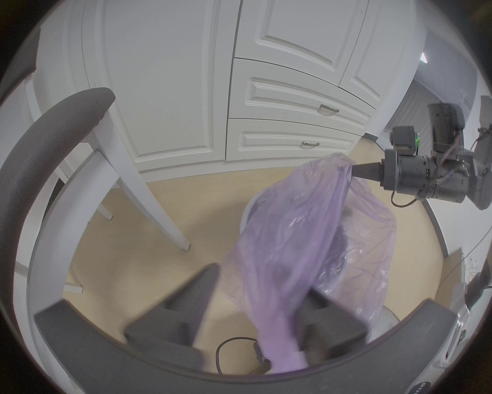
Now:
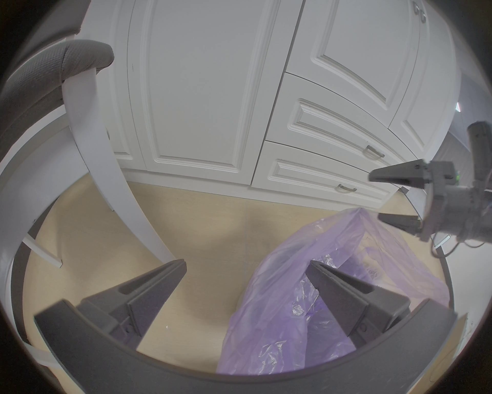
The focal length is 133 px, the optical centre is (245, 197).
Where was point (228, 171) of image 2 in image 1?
[203, 152]
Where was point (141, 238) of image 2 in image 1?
[157, 219]
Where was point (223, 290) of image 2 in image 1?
[226, 250]
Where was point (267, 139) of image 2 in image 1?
[230, 117]
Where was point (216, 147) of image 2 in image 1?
[187, 135]
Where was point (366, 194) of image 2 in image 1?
[329, 146]
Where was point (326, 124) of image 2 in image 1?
[279, 93]
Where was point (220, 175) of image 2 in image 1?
[196, 157]
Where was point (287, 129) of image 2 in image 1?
[245, 105]
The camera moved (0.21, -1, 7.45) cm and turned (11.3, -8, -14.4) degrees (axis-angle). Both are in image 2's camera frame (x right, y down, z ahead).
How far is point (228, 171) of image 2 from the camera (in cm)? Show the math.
In image 1: (203, 152)
Lens distortion: small
Corrected for the turn = (203, 152) rotated by (-11.3, 8, 14.4) degrees = (232, 174)
Shift in x = 232 - 228 = 4 px, too small to triangulate
Estimated depth ≈ 44.0 cm
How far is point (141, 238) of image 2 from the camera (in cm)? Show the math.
In image 1: (157, 219)
Lens distortion: too large to triangulate
Estimated depth ≈ 14.4 cm
